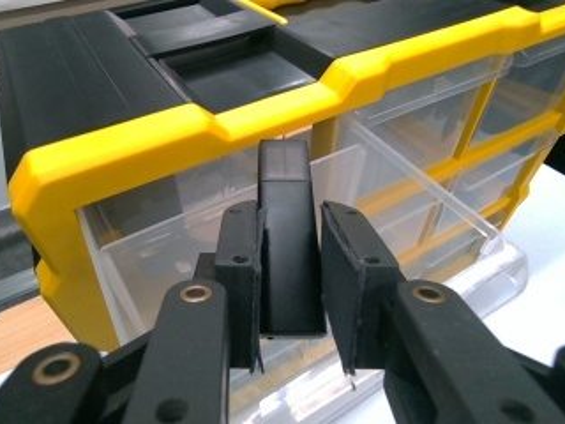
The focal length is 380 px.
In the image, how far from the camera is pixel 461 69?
8.08 inches

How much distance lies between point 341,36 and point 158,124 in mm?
106

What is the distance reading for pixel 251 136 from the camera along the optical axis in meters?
0.148

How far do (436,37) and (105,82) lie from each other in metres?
0.154

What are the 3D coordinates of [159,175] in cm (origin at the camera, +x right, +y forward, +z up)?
(-4.4, 13.5, 1.3)

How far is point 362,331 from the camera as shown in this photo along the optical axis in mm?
79

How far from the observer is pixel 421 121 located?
9.10 inches

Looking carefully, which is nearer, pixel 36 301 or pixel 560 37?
pixel 560 37

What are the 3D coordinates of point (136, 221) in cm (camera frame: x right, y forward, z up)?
(-6.0, 15.2, -0.4)

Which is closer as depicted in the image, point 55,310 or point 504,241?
point 504,241

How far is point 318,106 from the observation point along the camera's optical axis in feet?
0.526

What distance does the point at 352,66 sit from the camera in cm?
16.4

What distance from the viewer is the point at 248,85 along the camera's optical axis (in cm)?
17.0

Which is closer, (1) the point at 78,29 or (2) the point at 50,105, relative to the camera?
(2) the point at 50,105

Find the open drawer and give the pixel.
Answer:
(422, 204)

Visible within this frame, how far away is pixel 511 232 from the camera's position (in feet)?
1.733

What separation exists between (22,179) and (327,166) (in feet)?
0.368

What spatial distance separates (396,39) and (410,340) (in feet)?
0.530
